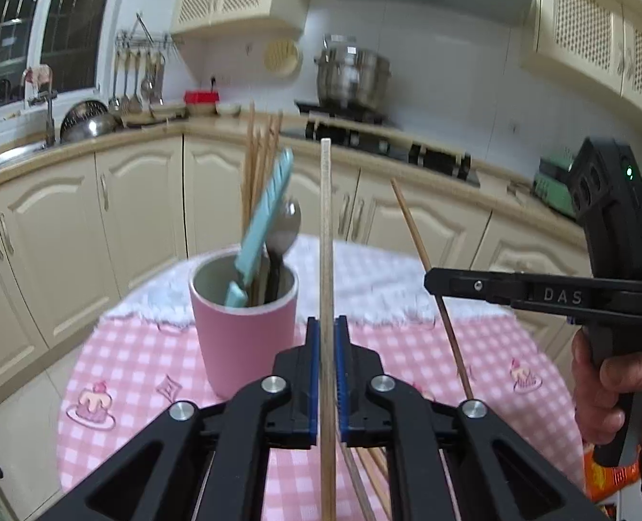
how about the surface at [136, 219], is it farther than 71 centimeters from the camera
Yes.
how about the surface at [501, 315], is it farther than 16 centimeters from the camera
Yes.
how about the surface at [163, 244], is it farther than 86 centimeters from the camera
Yes.
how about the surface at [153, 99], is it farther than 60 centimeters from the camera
Yes.
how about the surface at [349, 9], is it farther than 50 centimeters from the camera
Yes.
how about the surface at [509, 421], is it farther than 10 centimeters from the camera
Yes.
